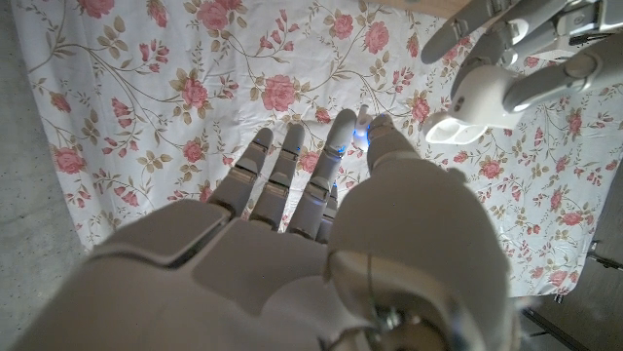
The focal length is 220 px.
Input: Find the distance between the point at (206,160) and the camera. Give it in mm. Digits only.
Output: 546
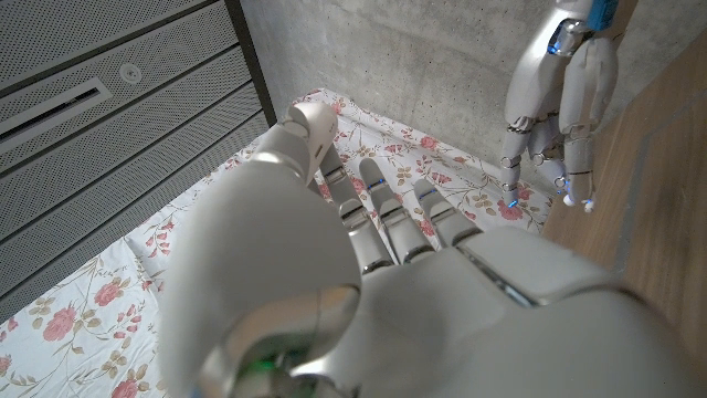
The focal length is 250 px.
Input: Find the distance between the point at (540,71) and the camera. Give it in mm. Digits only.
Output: 221
